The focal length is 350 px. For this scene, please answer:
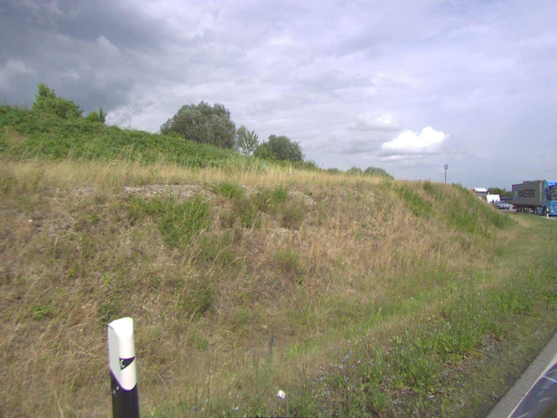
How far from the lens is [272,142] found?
74419mm

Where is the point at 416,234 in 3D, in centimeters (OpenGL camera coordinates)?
(462, -81, -1163)

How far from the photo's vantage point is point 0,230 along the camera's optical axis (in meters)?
4.90

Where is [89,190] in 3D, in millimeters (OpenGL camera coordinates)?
(-3453, 324, -6314)

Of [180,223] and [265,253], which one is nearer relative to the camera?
[180,223]

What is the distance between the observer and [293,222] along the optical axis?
8396 millimetres

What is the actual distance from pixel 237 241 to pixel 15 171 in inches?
156

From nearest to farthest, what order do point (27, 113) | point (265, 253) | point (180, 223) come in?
point (180, 223)
point (265, 253)
point (27, 113)

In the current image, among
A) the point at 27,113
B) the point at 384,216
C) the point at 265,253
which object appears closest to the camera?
the point at 265,253

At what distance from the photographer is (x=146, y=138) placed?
21917 millimetres

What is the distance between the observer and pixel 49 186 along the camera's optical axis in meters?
6.32

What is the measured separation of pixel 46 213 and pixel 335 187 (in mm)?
8613

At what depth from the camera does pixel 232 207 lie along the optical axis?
7.80 m

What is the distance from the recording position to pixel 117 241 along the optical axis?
5.59 meters

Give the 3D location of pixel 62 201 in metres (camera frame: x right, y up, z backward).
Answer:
(-3.74, 0.13, -5.96)

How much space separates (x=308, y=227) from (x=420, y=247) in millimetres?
3949

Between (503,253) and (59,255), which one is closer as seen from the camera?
(59,255)

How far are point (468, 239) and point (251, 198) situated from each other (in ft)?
28.5

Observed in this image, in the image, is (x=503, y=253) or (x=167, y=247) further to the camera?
(x=503, y=253)

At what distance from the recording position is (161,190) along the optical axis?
724cm

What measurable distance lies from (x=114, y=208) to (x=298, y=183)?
20.5 ft

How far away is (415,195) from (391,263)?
9.51 m

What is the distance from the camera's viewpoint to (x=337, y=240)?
8.68 meters
